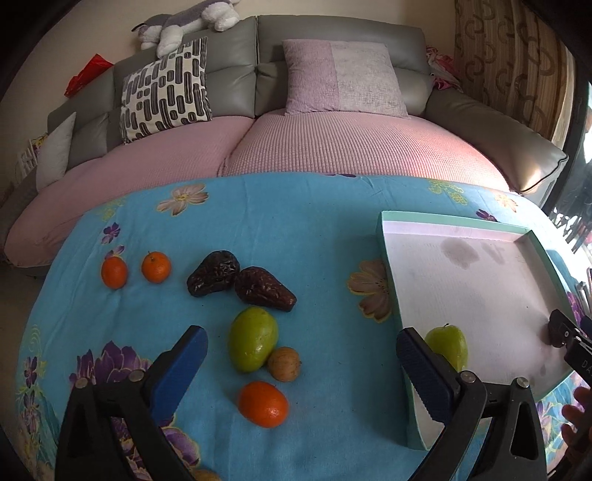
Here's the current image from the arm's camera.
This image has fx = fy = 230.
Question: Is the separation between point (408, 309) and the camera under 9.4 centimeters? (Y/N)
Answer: N

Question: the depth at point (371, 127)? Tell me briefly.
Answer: Somewhere near 46.9 centimeters.

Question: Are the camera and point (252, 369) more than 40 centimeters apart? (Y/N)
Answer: N

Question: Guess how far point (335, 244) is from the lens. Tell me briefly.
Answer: 24.4 centimeters or so.

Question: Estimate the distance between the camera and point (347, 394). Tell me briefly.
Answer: About 14.6 centimeters from the camera.

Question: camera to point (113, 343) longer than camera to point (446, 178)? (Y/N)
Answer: N

